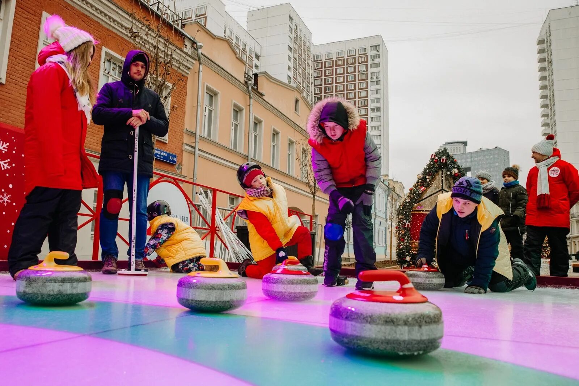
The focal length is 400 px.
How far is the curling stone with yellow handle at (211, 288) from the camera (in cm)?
156.5
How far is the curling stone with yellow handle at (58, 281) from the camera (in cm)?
157.5
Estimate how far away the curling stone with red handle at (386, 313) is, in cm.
99.5
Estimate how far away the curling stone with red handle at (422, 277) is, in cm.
309.6
